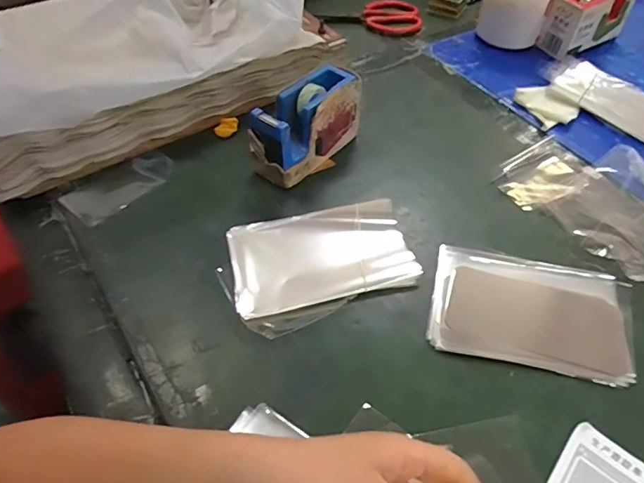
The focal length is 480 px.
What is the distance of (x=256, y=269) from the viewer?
18.32 inches

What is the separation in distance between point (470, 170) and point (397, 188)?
0.309 feet

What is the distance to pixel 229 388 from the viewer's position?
39.4 centimetres

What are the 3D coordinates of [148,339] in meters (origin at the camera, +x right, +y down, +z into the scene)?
(-0.151, 0.085, 0.432)

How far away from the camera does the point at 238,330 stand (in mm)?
428

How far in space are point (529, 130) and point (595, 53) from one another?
24.0cm

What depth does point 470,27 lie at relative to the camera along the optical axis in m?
0.79

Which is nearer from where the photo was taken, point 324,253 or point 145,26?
point 324,253

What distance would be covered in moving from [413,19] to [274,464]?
722 millimetres

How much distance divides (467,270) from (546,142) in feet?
0.75

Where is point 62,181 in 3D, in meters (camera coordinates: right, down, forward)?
(-0.279, -0.065, 0.540)

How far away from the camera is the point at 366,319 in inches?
17.09

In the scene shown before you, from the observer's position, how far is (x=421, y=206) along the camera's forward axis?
1.714 feet

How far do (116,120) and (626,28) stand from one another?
0.79 meters

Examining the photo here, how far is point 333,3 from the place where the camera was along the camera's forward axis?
874 millimetres

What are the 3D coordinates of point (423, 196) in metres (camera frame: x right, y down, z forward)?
(0.113, -0.049, 0.531)

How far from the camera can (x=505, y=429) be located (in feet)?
1.21

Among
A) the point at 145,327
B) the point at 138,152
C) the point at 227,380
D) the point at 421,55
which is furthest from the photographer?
the point at 421,55

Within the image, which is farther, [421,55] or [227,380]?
[421,55]

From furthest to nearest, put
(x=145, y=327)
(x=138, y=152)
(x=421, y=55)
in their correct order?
1. (x=421, y=55)
2. (x=138, y=152)
3. (x=145, y=327)

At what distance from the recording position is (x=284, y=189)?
21.17 inches

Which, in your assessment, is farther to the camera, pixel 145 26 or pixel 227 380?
pixel 145 26

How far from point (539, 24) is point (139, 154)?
0.59 metres
